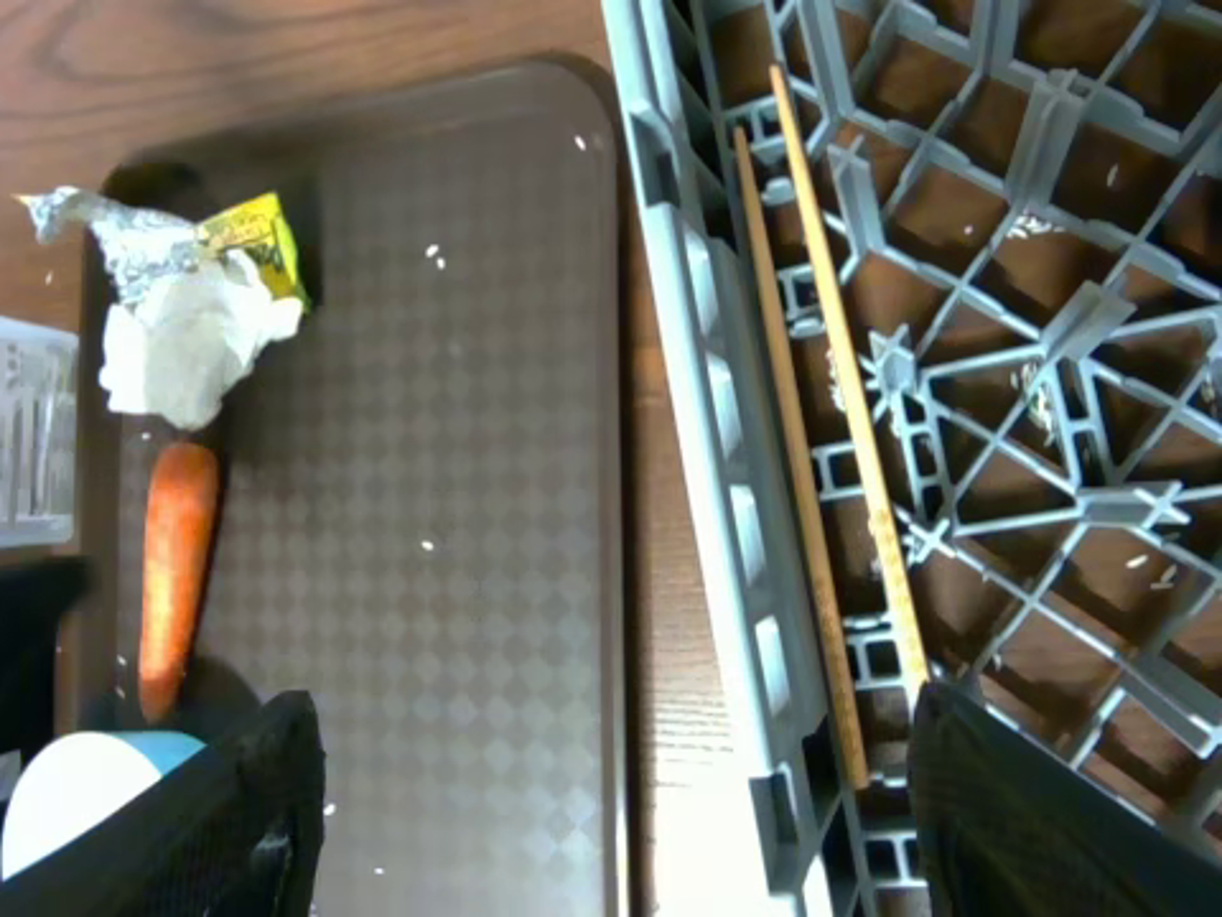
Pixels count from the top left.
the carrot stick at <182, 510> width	2.7 cm
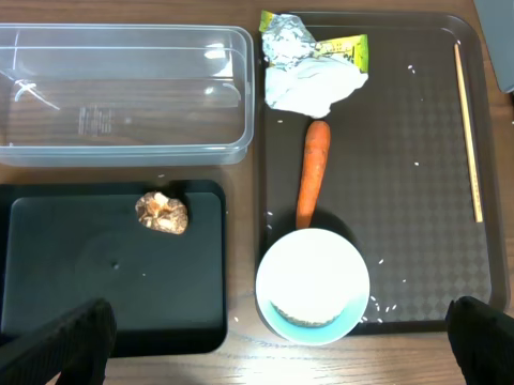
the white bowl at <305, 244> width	12.0 cm
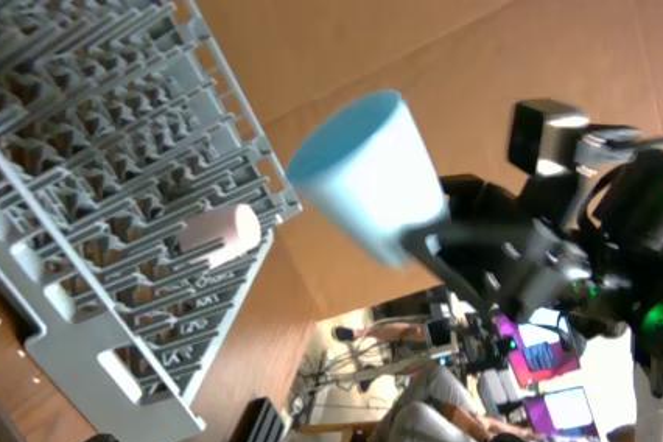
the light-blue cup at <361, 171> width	8.2 cm
